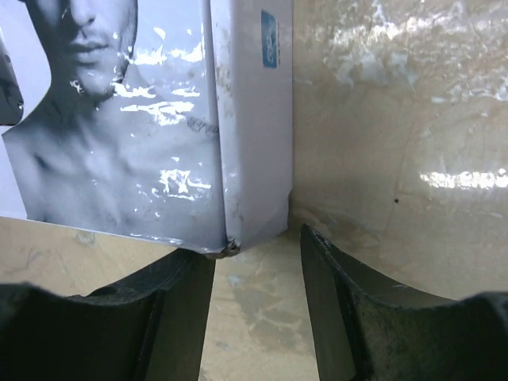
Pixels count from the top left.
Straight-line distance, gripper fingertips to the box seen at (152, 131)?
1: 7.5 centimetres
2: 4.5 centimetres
1
